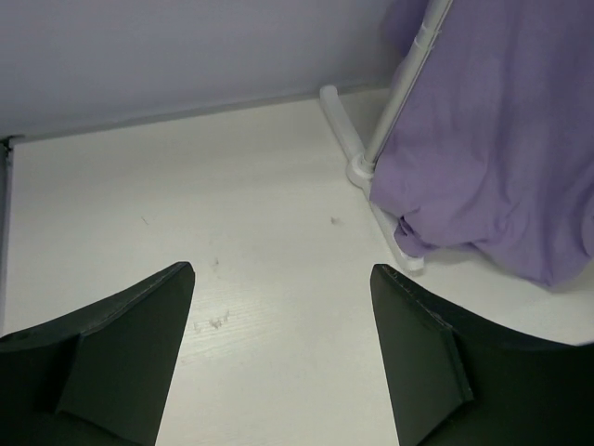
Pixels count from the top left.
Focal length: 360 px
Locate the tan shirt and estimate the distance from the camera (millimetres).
I don't see any tan shirt in this image.
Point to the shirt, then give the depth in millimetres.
x=492, y=139, 495 mm
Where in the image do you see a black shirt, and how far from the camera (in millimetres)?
I don't see any black shirt in this image.
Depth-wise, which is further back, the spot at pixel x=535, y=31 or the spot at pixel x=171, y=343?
The spot at pixel x=535, y=31
